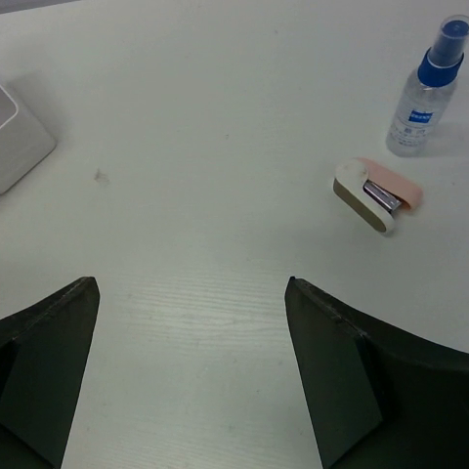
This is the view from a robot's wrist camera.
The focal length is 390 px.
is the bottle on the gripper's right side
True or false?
true
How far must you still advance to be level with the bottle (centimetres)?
15.8 cm
